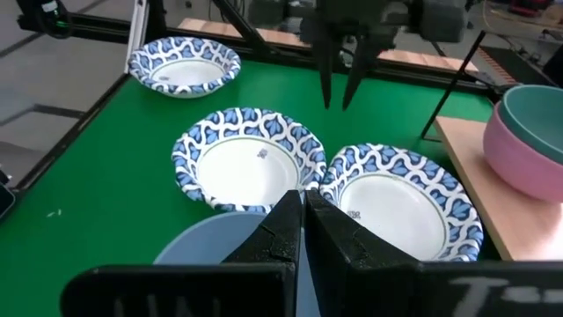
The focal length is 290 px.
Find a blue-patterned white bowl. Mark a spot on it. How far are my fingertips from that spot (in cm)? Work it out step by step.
Where the fingertips would meet: at (308, 206), depth ≈ 10.9 cm
Blue-patterned white bowl: at (185, 66), depth ≈ 54.1 cm
Ahead = object depth - fingertip depth = 54.1 - 10.9 = 43.2 cm
Right of the fingertips ≈ -19.2 cm
Down from the fingertips ≈ -19.2 cm
Distance = √(ahead² + right² + down²) = √(43.2² + (-19.2)² + (-19.2)²) = 51.0 cm
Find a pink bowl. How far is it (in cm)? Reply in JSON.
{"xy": [526, 170], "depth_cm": 30.1}
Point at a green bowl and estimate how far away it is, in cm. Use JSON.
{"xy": [530, 108], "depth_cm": 35.3}
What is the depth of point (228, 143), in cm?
39.6
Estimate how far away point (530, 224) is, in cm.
31.1
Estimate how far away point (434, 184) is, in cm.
36.0
